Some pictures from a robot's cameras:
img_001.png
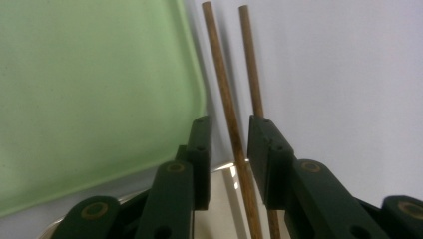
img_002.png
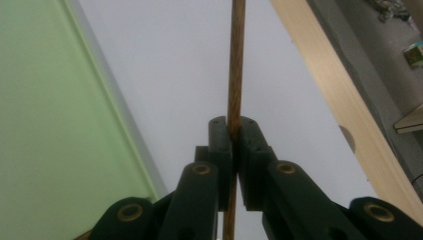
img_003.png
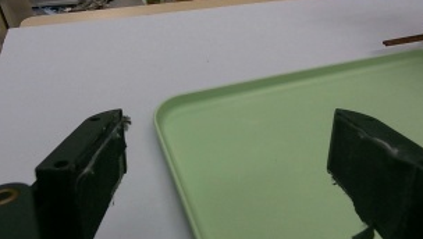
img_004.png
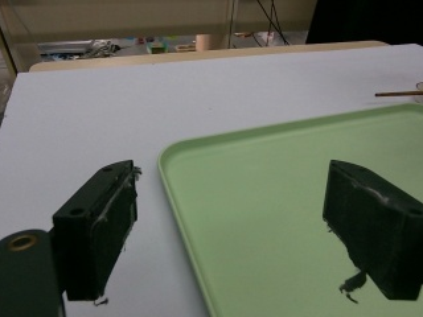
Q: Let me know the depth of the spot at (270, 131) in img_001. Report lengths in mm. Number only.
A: 83
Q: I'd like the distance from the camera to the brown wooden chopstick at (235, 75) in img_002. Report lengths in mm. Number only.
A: 90
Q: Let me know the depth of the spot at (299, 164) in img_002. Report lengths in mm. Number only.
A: 233
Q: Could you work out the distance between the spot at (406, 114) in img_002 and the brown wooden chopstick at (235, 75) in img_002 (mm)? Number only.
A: 1314
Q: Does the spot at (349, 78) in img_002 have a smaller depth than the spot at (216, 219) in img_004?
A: No
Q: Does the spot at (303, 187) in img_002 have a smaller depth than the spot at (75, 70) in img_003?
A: Yes
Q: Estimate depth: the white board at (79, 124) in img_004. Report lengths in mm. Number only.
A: 325
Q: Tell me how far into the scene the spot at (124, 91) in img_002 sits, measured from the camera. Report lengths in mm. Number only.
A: 199
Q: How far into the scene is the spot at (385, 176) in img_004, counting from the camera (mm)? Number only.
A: 284
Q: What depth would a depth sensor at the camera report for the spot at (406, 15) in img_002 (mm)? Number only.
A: 1185
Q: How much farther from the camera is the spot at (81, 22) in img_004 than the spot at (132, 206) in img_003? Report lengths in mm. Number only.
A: 1185
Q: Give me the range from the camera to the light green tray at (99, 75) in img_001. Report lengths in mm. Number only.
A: 106
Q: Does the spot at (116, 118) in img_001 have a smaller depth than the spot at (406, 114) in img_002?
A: Yes
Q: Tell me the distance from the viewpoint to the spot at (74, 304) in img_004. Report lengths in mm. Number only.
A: 176
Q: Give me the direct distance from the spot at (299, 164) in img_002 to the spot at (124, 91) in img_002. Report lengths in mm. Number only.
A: 193
